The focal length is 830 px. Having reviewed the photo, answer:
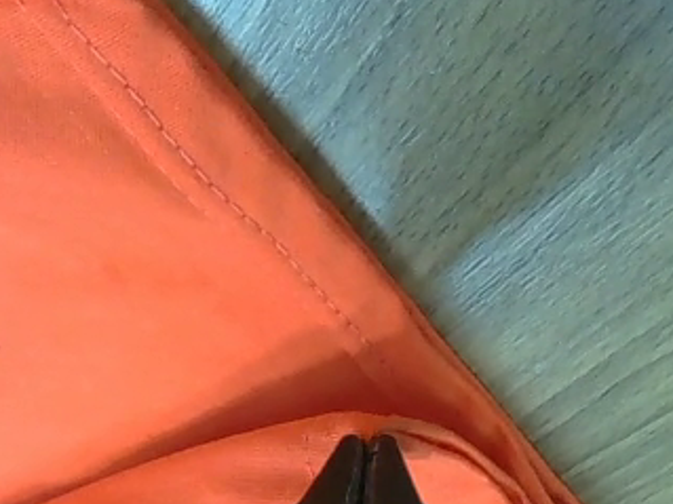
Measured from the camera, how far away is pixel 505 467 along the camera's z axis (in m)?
0.173

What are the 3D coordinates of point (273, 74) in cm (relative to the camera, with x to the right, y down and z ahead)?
(-1.0, -2.7, 13.3)

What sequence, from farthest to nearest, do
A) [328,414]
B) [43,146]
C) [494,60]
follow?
[328,414], [43,146], [494,60]

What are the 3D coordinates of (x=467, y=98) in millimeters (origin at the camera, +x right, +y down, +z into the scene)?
(20, -23, 129)

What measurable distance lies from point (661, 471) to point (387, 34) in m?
0.117

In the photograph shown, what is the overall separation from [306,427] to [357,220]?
5.2cm

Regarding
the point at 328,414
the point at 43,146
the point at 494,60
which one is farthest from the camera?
the point at 328,414

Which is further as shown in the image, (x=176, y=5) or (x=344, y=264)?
(x=344, y=264)

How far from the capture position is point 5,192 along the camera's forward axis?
0.512 ft

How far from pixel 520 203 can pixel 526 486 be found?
0.070m

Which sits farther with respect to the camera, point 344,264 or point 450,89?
point 344,264

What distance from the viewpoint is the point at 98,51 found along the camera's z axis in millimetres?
133

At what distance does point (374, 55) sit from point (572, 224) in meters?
0.044

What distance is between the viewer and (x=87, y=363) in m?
0.185

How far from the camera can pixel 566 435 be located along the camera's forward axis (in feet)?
0.575

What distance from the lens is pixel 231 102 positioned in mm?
135

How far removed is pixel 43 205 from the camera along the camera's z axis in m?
0.156

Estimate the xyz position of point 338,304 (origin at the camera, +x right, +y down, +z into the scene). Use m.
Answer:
(0.001, 0.010, 0.158)

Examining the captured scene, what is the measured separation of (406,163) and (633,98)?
1.46 inches

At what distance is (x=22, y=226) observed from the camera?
0.529 ft

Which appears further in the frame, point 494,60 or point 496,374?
point 496,374

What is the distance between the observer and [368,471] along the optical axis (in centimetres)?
12.4

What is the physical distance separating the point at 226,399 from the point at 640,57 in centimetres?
11.1
